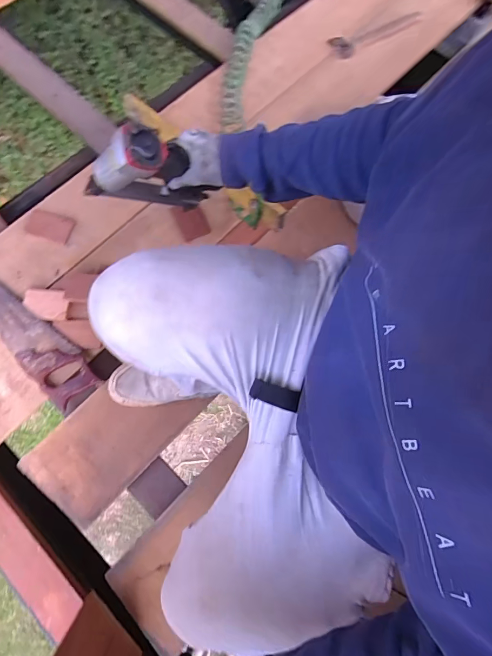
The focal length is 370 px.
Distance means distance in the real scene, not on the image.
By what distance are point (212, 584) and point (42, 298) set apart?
2.099 ft

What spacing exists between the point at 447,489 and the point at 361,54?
1433 millimetres

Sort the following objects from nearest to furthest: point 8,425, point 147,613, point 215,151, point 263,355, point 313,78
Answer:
point 263,355
point 215,151
point 147,613
point 8,425
point 313,78

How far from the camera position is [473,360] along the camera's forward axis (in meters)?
0.229

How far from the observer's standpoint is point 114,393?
2.297 feet

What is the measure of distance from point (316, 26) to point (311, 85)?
0.218 metres

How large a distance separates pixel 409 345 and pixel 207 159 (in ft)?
1.218

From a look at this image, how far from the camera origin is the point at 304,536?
460 mm

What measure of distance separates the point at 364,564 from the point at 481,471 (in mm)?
298

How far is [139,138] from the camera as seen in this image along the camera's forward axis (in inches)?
17.48

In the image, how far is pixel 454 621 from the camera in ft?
0.828

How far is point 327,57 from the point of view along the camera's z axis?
1.226 metres

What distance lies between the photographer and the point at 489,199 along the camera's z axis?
0.761ft

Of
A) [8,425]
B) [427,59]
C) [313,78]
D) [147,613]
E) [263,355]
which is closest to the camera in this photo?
[263,355]

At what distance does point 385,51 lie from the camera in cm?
131.0

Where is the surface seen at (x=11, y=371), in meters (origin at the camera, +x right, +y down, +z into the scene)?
(-0.501, 0.093, 0.708)

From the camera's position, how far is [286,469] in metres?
0.455

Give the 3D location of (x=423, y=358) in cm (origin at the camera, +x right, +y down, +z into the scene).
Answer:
(11.1, 2.0, 26.6)

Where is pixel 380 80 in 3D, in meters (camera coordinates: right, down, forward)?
(0.415, -0.805, 1.314)

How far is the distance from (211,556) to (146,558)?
11.22 inches

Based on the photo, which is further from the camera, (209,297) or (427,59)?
(427,59)

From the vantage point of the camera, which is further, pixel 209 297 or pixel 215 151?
pixel 215 151

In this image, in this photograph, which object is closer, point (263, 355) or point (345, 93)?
point (263, 355)
